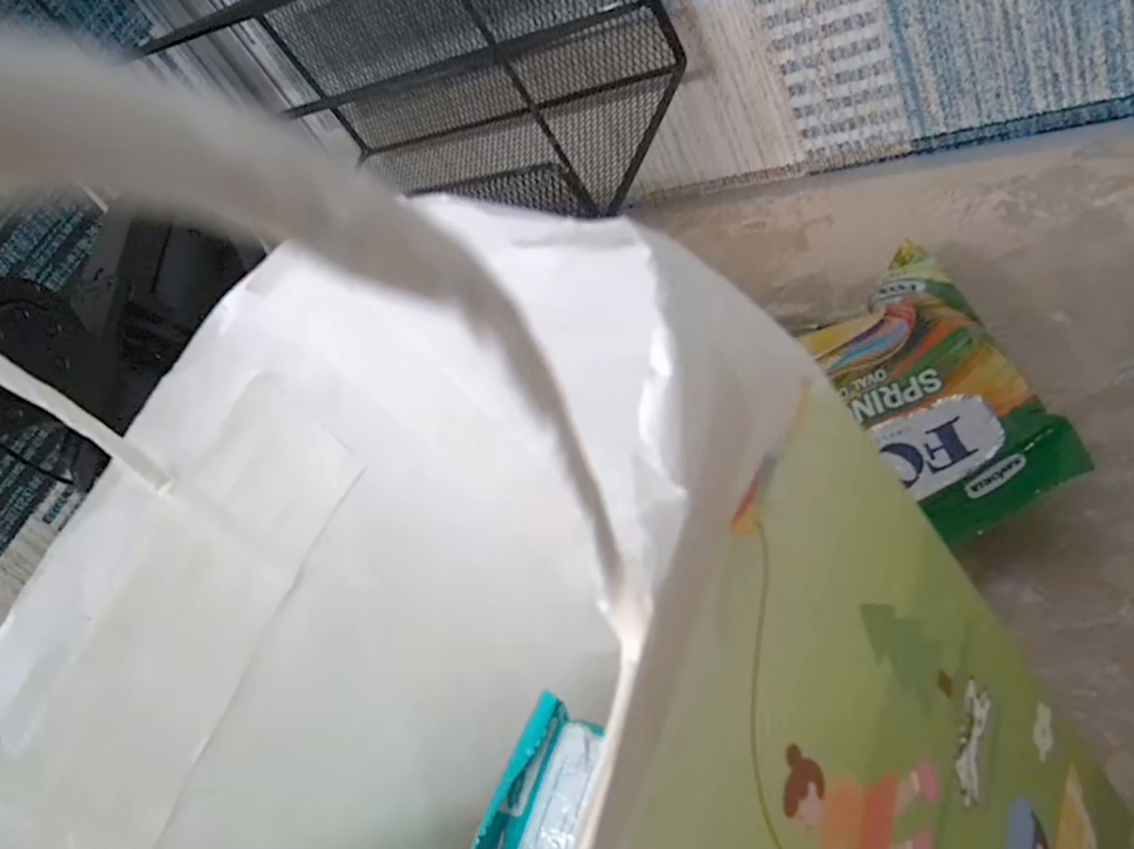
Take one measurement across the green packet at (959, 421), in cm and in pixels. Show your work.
Physical size ≈ 10.2 cm
Endpoints: (870, 310), (1026, 505)
Apparent size = √((1026 - 870)² + (505 - 310)²) = 250 px
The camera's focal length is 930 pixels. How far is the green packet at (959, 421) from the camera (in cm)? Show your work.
Distance from the camera = focal length × physical size / apparent size = 930 × 10.2 / 250 = 37.9 cm
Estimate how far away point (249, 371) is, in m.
0.23
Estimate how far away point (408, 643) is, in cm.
25.8
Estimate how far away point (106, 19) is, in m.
0.71
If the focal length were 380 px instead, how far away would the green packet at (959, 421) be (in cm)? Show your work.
Distance from the camera = focal length × physical size / apparent size = 380 × 10.2 / 250 = 15.5 cm
